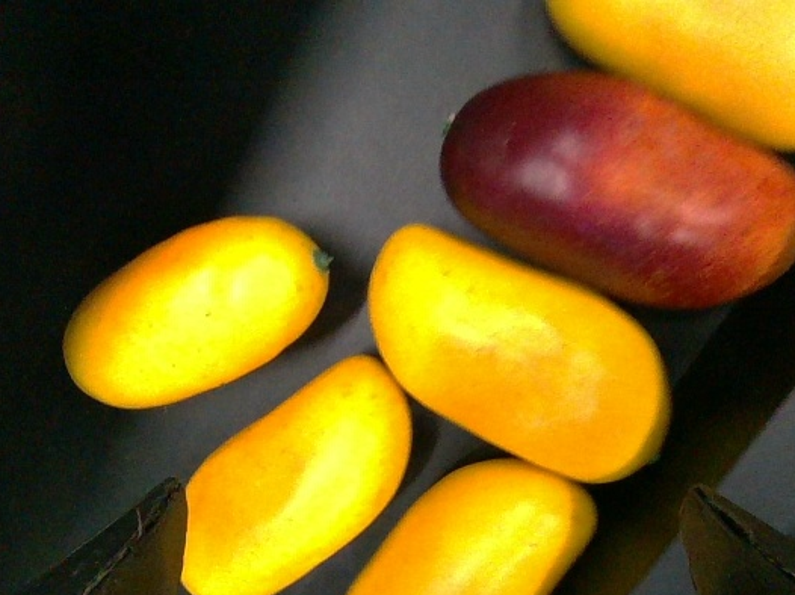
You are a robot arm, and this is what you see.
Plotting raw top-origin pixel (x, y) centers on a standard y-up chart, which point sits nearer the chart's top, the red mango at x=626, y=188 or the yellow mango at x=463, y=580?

The yellow mango.

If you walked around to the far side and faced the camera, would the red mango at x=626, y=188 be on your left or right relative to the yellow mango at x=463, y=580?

Left.

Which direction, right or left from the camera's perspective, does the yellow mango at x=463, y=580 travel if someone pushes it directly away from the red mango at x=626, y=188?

Left.

